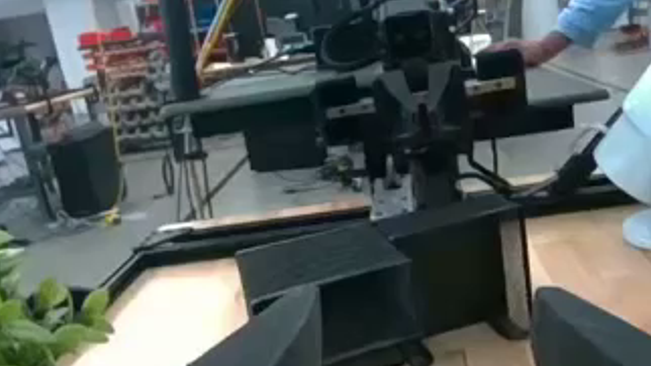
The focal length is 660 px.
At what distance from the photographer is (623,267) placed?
1.475 feet

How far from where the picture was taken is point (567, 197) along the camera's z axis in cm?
61.4

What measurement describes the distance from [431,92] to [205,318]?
0.842ft

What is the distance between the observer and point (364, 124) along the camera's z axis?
579 mm

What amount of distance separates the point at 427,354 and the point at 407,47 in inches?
9.96

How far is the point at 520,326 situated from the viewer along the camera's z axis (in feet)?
1.35

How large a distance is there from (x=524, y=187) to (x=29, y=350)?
0.44 metres

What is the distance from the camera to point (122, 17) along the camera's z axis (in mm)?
3607

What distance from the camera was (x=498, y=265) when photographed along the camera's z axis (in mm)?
461

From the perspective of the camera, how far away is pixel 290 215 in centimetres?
65.8

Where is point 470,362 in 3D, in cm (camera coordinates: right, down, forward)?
(8.6, 10.7, 38.1)

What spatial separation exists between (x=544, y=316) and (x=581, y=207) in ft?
1.75

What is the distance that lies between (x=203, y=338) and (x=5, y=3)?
362.7cm

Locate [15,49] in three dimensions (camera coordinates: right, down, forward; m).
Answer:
(-1.632, -0.704, 3.579)

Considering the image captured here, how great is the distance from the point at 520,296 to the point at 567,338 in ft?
1.24

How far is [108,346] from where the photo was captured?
0.47 m

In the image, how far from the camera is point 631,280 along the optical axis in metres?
0.43

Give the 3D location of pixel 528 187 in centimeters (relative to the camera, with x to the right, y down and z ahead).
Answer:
(19.5, 0.4, 61.6)
